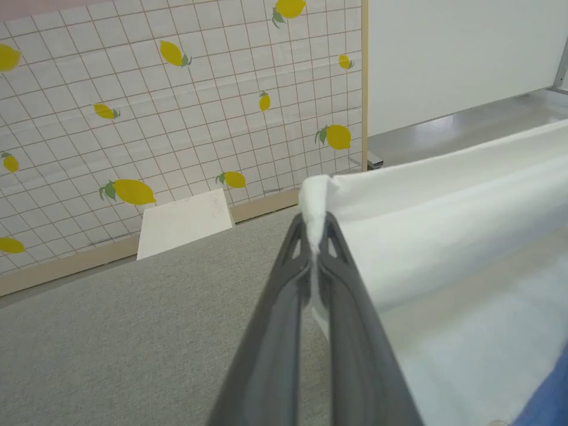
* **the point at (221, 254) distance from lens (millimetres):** 344
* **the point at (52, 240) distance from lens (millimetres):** 802
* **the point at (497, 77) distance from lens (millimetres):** 1136
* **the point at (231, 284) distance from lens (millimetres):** 303
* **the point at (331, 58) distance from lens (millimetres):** 740
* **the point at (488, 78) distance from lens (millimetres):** 1125
